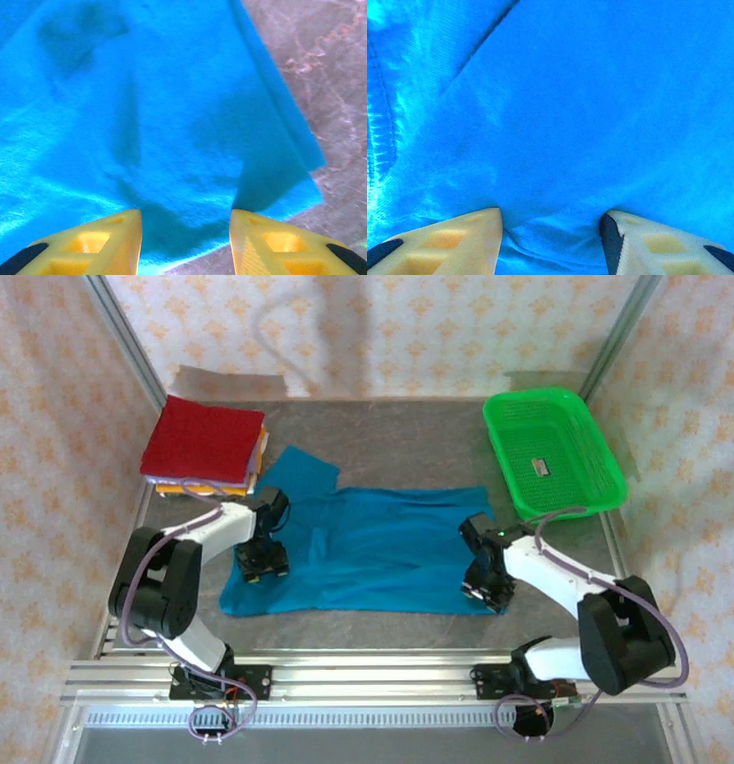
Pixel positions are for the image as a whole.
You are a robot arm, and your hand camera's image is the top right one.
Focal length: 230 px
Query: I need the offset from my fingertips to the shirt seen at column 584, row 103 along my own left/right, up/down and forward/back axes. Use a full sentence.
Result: Relative to the gripper's fingertips, the shirt seen at column 584, row 103 is positioned 1.0 cm to the right, 5.1 cm up and 0.1 cm back.
